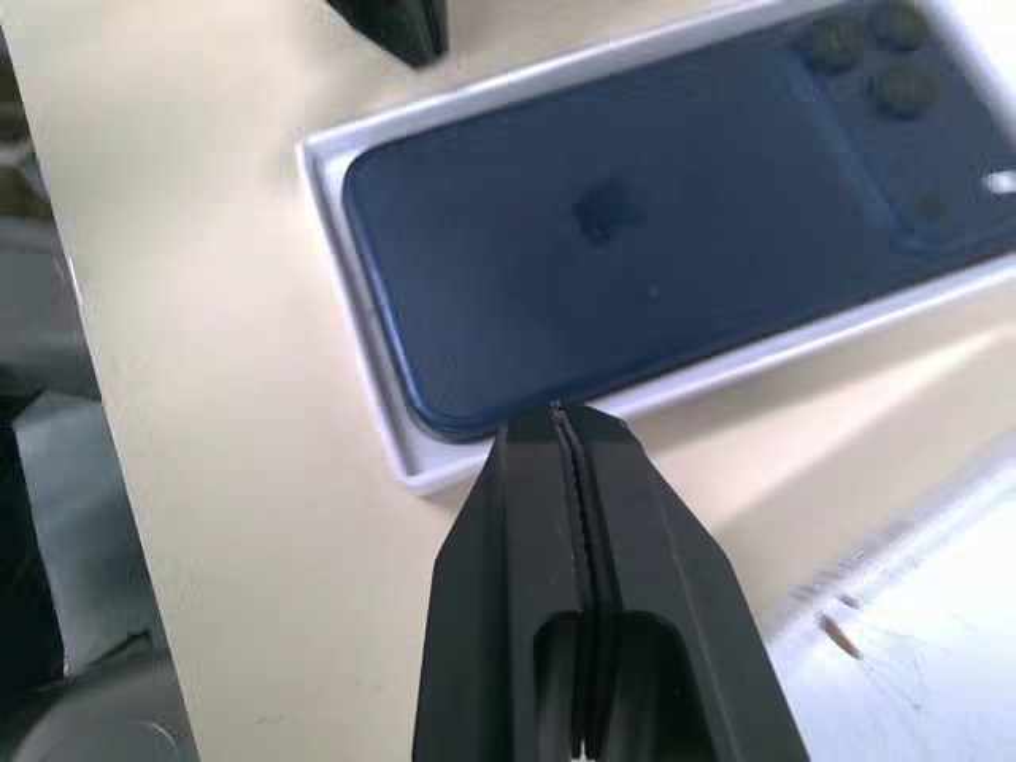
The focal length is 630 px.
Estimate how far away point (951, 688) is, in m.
0.124
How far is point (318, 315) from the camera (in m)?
0.155
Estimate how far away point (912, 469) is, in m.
0.138
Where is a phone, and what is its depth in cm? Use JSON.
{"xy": [569, 245], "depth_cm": 15.1}
